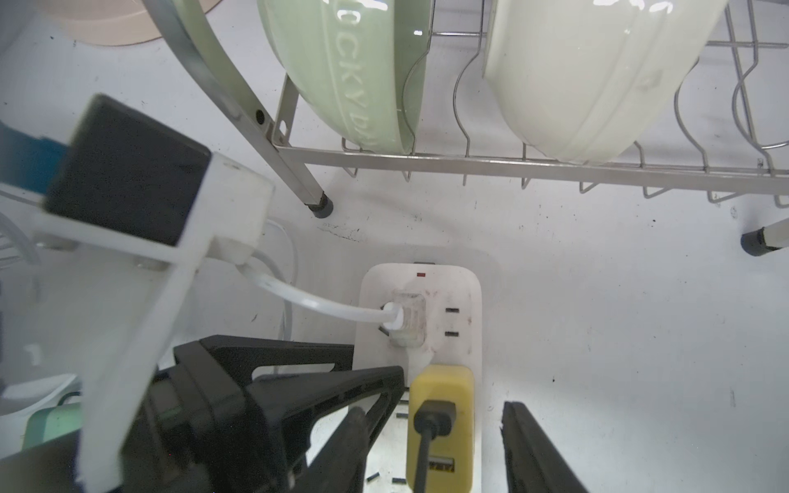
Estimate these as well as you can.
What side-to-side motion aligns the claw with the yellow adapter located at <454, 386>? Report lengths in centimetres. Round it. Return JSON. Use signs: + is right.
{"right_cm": 2}
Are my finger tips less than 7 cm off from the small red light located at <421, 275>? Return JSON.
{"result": false}
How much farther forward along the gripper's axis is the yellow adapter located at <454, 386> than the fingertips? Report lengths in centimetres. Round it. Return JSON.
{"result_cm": 3}
